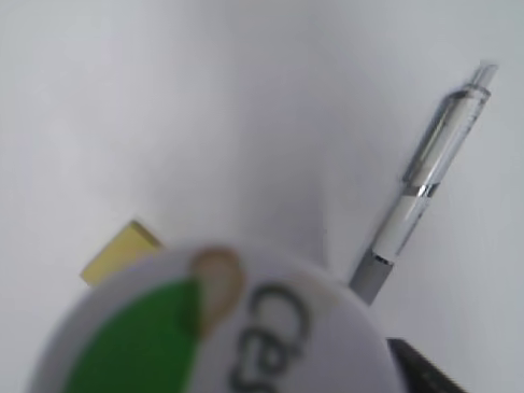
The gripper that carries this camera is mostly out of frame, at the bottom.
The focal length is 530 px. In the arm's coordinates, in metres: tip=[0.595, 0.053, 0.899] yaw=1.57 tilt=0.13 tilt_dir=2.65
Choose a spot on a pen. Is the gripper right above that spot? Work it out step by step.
Pen: at (459, 109)
Spot straight below the gripper: (228, 242)
Gap right in the picture ~ 0.095 m
Gap up in the picture ~ 0.058 m
Picture right, in the arm's axes = (cos(yaw), sin(yaw)) = (cos(1.57), sin(1.57)) = (0.001, 1.000)
Picture up, in the arm's axes = (-sin(yaw), cos(yaw)) = (-1.000, 0.001)
Move = gap right * picture right + gap up * picture up = 0.095 * (0.001, 1.000) + 0.058 * (-1.000, 0.001) = (-0.058, 0.095) m
New position = tip + move = (0.595, 0.053) + (-0.058, 0.095) = (0.537, 0.148) m
Distance to move = sqrt((-0.058)**2 + 0.095**2) = 0.111 m
Lined up (within 0.02 m)? 0.111 >= 0.02, so no
